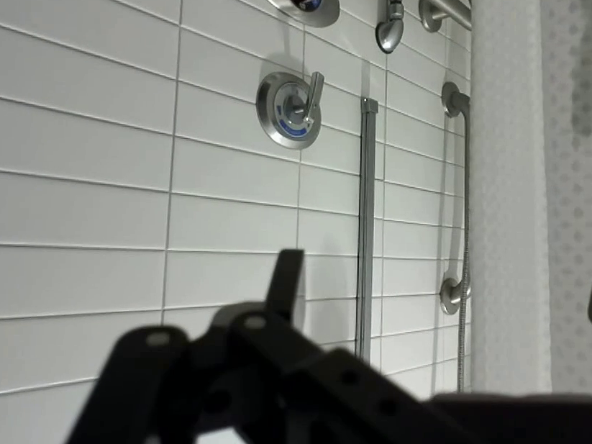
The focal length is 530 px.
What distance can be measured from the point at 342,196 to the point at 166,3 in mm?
403

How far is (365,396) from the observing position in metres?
0.08

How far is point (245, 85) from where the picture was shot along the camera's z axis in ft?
2.58

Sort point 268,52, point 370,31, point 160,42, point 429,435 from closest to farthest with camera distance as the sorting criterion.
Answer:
point 429,435 → point 160,42 → point 268,52 → point 370,31

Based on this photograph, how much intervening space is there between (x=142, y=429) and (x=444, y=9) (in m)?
1.17

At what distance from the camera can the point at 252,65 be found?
2.616 ft

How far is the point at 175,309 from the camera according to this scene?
0.69 meters

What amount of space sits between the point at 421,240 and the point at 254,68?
504 mm

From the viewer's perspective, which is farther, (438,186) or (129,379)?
(438,186)

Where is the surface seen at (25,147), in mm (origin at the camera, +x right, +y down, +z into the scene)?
(-279, -78, 582)

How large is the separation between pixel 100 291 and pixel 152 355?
558 mm

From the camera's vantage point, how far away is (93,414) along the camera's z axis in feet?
0.29

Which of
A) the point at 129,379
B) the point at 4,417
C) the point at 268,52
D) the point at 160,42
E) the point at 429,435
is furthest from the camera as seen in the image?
the point at 268,52

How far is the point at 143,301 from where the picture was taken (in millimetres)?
658

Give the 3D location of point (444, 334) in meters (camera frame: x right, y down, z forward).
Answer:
(0.318, 0.241, 1.105)

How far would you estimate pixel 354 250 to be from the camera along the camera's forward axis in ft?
3.05

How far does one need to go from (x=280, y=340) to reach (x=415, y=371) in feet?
3.26

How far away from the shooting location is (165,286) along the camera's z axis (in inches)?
26.79

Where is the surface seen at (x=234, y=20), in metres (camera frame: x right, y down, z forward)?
(-0.088, -0.295, 0.780)

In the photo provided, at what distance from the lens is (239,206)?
0.76 metres

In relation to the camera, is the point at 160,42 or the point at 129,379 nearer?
the point at 129,379

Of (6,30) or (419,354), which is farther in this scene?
(419,354)

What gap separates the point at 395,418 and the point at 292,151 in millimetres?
775
